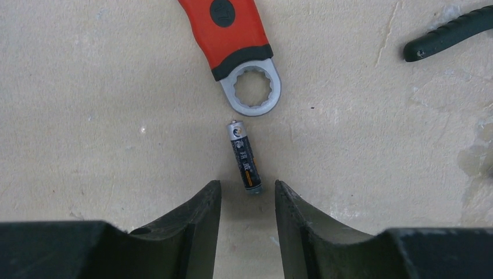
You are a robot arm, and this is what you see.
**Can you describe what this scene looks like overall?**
A few items lie on a pale, slightly marked surface seen from above. Dark gripper fingers reach in from the bottom edge, with other objects partly in view along the top and right edges.

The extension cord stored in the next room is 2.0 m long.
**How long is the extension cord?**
2.0 m.

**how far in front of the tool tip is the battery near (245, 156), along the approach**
0.4in

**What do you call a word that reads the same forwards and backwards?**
It is called a palindrome.

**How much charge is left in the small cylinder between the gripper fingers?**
I can't tell from the photo.

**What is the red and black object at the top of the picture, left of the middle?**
It looks like a hand tool with a metal ring at its end, such as a ring wrench.

